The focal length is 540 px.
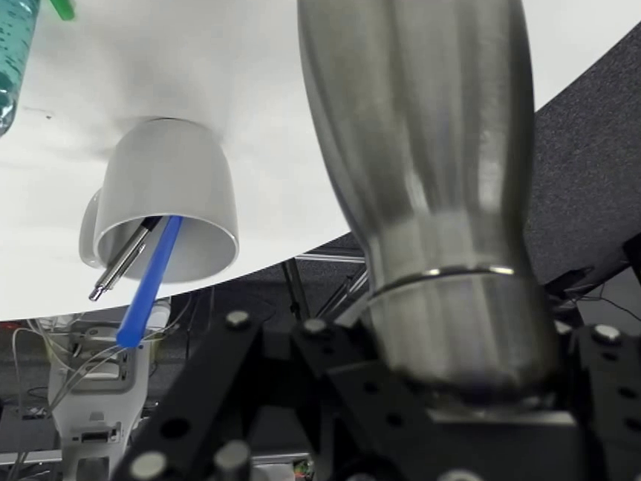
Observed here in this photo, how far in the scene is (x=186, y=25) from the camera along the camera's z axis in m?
0.351

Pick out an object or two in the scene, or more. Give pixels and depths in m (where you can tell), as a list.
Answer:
- blue stick (150, 284)
- white cup (166, 172): 0.355 m
- silver pen (123, 261): 0.378 m

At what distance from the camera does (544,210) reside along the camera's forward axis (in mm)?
2159

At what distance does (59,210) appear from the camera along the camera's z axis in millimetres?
499

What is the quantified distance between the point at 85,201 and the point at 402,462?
0.473 m

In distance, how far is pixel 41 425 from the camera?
422.3 centimetres

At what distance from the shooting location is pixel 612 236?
2435 millimetres

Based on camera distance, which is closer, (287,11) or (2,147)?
(287,11)

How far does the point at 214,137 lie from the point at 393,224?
1.061 feet

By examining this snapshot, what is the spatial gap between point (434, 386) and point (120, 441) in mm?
2815

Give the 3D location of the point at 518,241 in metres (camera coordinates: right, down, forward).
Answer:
(0.046, 0.000, 0.126)

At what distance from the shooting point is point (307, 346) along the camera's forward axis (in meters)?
0.114

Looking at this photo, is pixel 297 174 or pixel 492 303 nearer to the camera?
pixel 492 303

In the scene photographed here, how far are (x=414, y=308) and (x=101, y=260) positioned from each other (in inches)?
12.17

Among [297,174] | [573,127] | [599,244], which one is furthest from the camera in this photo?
[599,244]

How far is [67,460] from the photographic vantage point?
2501 mm

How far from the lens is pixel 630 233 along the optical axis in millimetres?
2432

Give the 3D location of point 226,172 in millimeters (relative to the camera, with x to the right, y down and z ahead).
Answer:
(-70, -51, 409)
